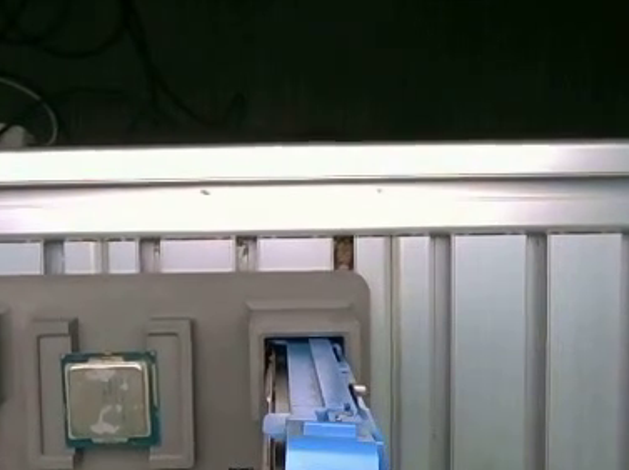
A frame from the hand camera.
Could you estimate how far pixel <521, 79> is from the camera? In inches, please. Approx. 43.9 inches.
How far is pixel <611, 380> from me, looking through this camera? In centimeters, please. Approx. 28.0 centimeters.
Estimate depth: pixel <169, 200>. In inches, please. Approx. 10.5 inches.
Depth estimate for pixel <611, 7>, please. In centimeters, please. Approx. 112.1 centimeters.
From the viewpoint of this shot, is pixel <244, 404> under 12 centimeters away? No.
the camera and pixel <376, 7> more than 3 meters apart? No.
